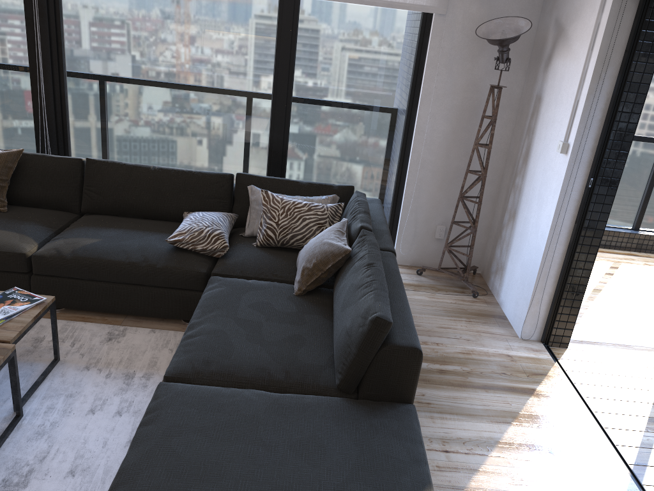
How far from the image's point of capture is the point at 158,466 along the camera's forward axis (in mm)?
1714

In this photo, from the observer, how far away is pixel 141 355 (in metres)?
2.87

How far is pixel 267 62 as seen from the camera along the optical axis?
12.8 feet

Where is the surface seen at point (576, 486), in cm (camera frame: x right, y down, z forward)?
(104, 97, 236)

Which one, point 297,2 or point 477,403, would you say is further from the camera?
point 297,2

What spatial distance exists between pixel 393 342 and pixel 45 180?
2656 millimetres

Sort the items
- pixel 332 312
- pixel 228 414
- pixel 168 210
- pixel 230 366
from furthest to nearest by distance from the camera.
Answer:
1. pixel 168 210
2. pixel 332 312
3. pixel 230 366
4. pixel 228 414

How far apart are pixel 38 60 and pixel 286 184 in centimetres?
192

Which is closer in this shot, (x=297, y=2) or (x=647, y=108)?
(x=297, y=2)

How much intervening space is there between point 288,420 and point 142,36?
118 inches

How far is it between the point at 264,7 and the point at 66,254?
2.05 m

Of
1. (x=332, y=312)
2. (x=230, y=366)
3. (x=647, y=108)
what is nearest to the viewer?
(x=230, y=366)

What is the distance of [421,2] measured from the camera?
12.0ft

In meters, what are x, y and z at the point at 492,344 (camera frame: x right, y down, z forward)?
(0.99, 0.54, 3.39)

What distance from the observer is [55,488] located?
6.71 ft

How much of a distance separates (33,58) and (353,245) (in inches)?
106

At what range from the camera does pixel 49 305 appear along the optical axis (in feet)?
8.48

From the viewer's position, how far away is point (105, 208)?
3630 millimetres

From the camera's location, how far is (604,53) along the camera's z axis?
9.38 feet

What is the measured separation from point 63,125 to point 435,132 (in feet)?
8.69

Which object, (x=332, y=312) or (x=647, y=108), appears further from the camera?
(x=647, y=108)

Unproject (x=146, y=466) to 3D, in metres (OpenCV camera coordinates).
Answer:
(-0.55, 0.64, 1.72)

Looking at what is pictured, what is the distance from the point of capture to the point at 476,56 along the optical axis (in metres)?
3.80
